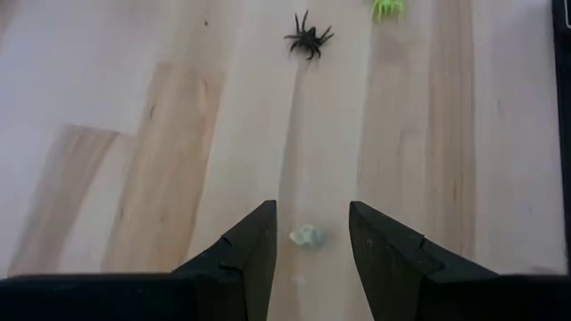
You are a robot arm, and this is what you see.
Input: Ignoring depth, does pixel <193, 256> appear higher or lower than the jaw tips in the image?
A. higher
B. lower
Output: B. lower
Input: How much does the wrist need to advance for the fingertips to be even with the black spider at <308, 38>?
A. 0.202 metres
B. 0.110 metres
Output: B. 0.110 metres
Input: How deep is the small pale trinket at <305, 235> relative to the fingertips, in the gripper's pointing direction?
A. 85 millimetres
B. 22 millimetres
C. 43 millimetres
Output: C. 43 millimetres
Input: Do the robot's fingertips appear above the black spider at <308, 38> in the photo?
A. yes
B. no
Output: B. no
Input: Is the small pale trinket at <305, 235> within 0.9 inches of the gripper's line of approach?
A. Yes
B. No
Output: B. No
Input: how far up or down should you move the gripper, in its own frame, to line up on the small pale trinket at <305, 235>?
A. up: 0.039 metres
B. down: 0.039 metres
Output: B. down: 0.039 metres
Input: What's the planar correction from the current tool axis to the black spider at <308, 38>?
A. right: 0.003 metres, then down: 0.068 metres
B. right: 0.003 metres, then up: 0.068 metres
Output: B. right: 0.003 metres, then up: 0.068 metres
